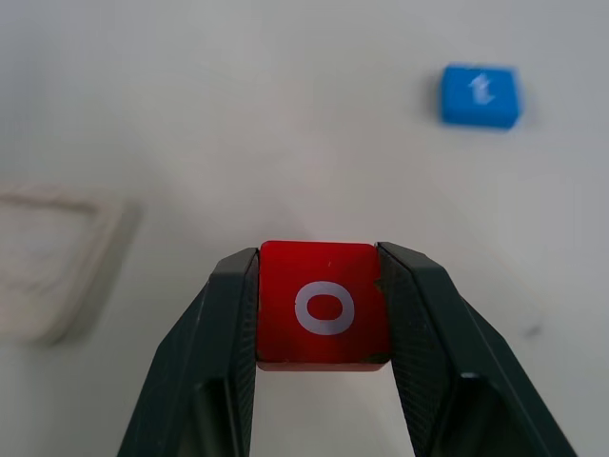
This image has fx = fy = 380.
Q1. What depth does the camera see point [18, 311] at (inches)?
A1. The depth is 5.2 in.

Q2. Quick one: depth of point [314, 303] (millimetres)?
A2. That's 93 mm.

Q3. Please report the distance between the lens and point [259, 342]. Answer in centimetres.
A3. It's 8.8 cm away.

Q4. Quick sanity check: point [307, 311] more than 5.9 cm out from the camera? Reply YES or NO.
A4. YES

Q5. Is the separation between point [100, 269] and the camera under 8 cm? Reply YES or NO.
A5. NO

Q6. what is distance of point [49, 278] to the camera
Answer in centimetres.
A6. Close to 13.7 cm.

